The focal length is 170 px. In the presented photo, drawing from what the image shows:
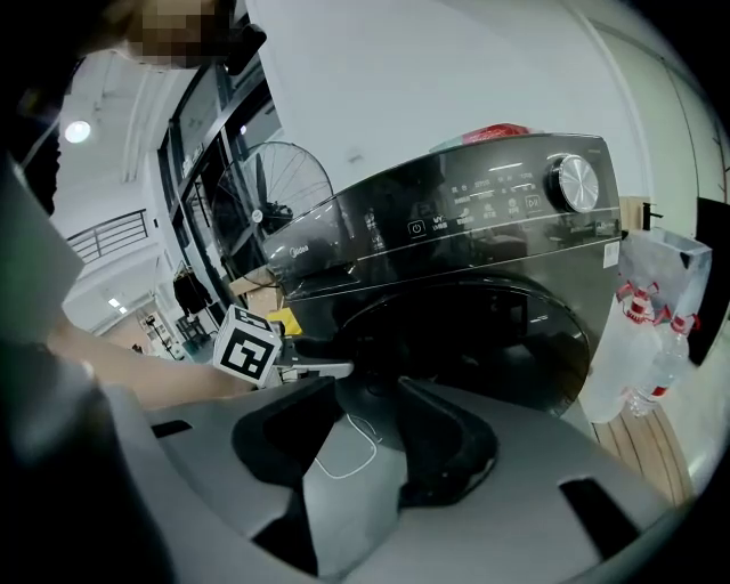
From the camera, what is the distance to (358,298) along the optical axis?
0.844ft

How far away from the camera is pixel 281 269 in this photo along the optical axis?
12.09 inches

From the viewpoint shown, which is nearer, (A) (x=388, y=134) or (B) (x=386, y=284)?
(B) (x=386, y=284)

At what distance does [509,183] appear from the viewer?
129 mm

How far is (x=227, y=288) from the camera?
2301 mm

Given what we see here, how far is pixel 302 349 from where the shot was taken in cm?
25.2

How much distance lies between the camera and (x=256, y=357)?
17.5 centimetres

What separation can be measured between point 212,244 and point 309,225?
9.451ft

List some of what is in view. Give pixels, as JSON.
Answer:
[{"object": "door", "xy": [478, 330]}]

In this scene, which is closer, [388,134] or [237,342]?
[237,342]

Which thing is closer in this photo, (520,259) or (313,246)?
(520,259)

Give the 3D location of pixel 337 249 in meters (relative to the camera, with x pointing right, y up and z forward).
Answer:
(-0.041, 0.063, 0.235)

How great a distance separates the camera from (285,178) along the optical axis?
2.409 feet

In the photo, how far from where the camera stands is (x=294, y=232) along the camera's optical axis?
25.4cm

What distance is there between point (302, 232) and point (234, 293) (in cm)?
148.4

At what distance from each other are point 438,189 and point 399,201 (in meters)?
0.044

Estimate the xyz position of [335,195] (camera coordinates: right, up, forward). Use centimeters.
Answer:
(-3.9, 12.7, 20.3)

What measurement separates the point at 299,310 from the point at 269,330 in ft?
0.481
